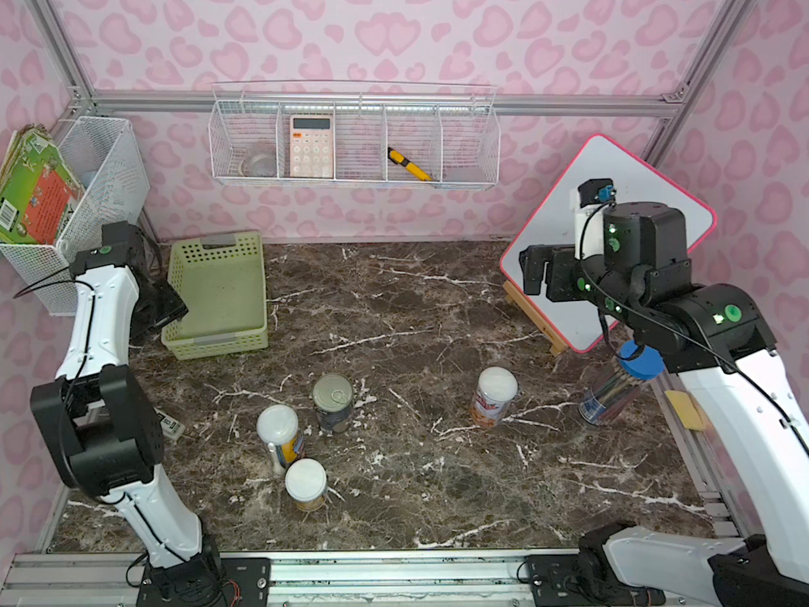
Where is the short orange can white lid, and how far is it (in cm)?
(306, 478), 78.7 cm
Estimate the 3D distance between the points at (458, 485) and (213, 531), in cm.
42.6
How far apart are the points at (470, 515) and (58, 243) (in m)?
0.79
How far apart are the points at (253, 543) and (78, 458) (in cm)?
41.2
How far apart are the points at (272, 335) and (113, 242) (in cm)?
42.5
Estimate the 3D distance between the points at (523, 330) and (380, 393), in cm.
35.5
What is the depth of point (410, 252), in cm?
121.0
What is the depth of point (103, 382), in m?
0.49
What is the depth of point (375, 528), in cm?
80.5
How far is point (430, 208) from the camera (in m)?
1.20
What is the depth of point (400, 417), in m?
0.93
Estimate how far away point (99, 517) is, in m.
0.82
